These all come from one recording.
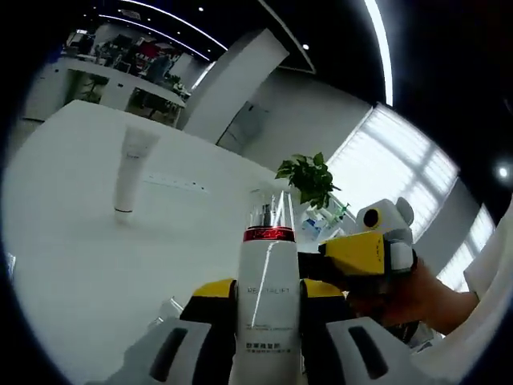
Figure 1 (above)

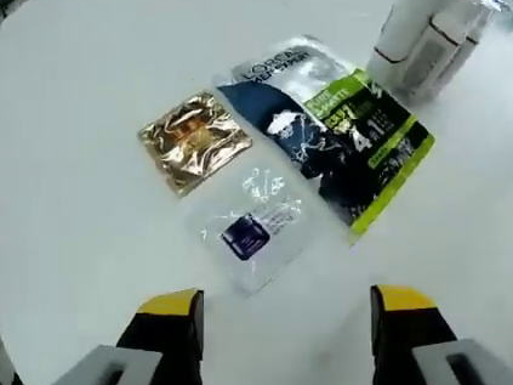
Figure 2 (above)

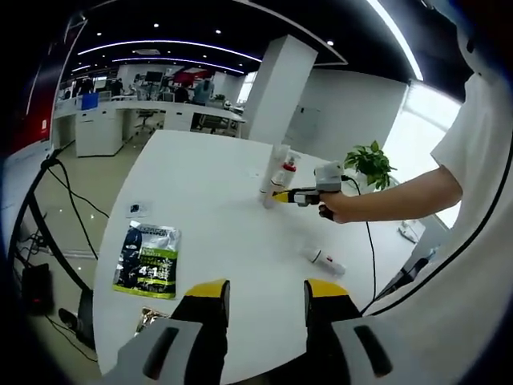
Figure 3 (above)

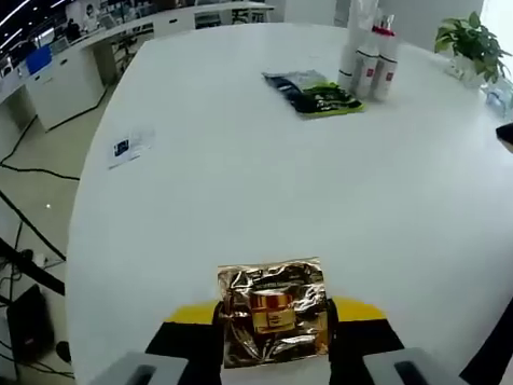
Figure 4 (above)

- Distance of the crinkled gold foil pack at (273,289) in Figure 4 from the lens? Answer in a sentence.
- Along the camera's viewing axis, the crinkled gold foil pack at (273,289) in Figure 4 is 0.112 m out.
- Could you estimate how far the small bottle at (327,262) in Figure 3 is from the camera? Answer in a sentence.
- The scene depth at the small bottle at (327,262) in Figure 3 is 0.350 m.
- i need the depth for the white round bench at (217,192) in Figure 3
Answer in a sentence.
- The white round bench at (217,192) in Figure 3 lies at roughly 0.477 m from the camera.
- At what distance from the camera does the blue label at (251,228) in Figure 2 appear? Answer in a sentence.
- The distance from the camera to the blue label at (251,228) in Figure 2 comes out to 0.153 m.
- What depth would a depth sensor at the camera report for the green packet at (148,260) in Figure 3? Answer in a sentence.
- The estimated depth of the green packet at (148,260) in Figure 3 from the camera is 0.230 m.
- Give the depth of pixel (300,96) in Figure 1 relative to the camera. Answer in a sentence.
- The range from the camera to pixel (300,96) in Figure 1 is 2.639 m.
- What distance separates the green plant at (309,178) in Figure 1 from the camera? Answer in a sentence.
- The camera is separated from the green plant at (309,178) in Figure 1 by 0.915 m.
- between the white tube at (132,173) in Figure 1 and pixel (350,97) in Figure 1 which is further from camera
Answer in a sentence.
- Between pixel (350,97) in Figure 1 and the white tube at (132,173) in Figure 1, the one that lies farther from the camera is pixel (350,97) in Figure 1.
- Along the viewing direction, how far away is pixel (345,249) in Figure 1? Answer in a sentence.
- The camera sees pixel (345,249) in Figure 1 at a depth of 0.077 m.
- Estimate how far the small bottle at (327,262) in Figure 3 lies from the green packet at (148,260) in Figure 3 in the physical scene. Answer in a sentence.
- The small bottle at (327,262) in Figure 3 lies at a distance from the green packet at (148,260) in Figure 3 of about 0.366 m.
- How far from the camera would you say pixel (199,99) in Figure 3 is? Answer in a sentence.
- In camera coordinates, pixel (199,99) in Figure 3 has a depth of 3.282 m.
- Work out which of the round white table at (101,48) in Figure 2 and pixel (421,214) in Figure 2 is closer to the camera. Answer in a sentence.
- Of the round white table at (101,48) in Figure 2 and pixel (421,214) in Figure 2, nearest the camera position is pixel (421,214) in Figure 2.
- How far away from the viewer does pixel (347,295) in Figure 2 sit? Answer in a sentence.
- The z-distance from the camera to pixel (347,295) in Figure 2 is 0.141 m.
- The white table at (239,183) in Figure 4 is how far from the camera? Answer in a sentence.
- The photo places the white table at (239,183) in Figure 4 at a depth of 0.215 m.
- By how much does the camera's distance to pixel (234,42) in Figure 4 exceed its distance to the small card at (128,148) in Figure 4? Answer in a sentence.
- From the camera, pixel (234,42) in Figure 4 is more distant than the small card at (128,148) in Figure 4 by 0.297 m.
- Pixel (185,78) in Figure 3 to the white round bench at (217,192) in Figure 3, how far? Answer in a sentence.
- The real-world distance between pixel (185,78) in Figure 3 and the white round bench at (217,192) in Figure 3 is approximately 4.839 m.
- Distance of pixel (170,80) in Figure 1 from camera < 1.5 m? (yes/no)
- No
